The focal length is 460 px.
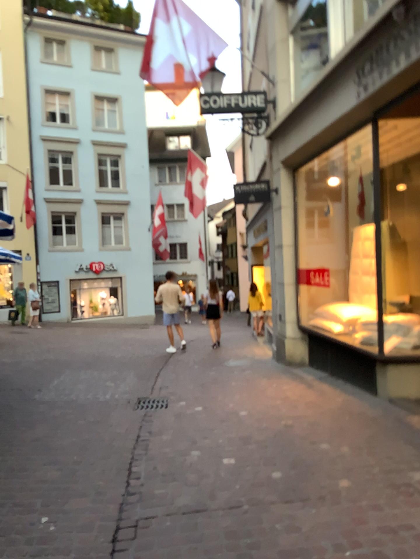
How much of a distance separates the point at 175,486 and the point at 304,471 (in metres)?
0.86

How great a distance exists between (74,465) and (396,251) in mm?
3522

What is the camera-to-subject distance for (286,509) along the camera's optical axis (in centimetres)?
263

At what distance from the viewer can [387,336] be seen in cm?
461

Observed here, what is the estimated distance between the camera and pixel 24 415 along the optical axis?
4500mm

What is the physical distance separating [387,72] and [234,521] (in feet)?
11.8

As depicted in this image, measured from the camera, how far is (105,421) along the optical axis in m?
4.34

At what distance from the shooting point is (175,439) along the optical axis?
12.6 feet

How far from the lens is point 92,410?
4.65 meters

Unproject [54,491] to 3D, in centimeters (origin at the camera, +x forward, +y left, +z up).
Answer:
(299, 100, -142)

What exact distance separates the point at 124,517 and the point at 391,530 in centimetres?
145

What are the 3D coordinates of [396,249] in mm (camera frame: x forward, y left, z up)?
(4613, -1874, 246)

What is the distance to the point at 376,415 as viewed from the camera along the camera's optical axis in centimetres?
406

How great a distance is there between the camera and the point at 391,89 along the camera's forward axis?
12.7 ft

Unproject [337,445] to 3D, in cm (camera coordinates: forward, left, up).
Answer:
(347, -96, -130)

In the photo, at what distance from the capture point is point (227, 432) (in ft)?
12.8
